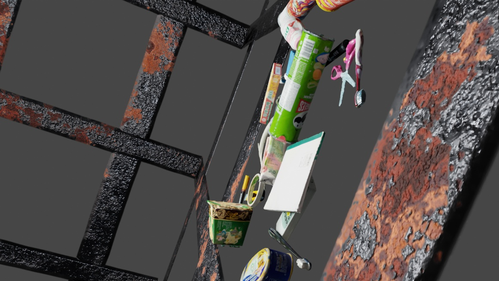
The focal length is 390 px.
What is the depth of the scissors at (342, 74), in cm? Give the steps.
Edges: (354, 39), (338, 105)
True size parallel to the image plane ≈ 12.9 cm
Size in the image = √((354 - 338)² + (105 - 39)²) = 68 px
Depth = focal length × true size / size in the image = 390 × 12.9 / 68 = 74.0 cm
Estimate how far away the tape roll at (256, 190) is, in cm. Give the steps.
Edges: (259, 173), (252, 207)
True size parallel to the image plane ≈ 8.8 cm
Size in the image = √((259 - 252)² + (207 - 173)²) = 35 px
Depth = focal length × true size / size in the image = 390 × 8.8 / 35 = 98.1 cm
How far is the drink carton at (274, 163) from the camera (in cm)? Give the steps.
Edges: (278, 139), (261, 181)
True size parallel to the image plane ≈ 10.7 cm
Size in the image = √((278 - 261)² + (181 - 139)²) = 45 px
Depth = focal length × true size / size in the image = 390 × 10.7 / 45 = 92.7 cm
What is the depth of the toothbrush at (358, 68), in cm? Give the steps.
Edges: (360, 29), (360, 106)
True size parallel to the image plane ≈ 13.4 cm
Size in the image = 106 - 29 = 77 px
Depth = focal length × true size / size in the image = 390 × 13.4 / 77 = 67.9 cm
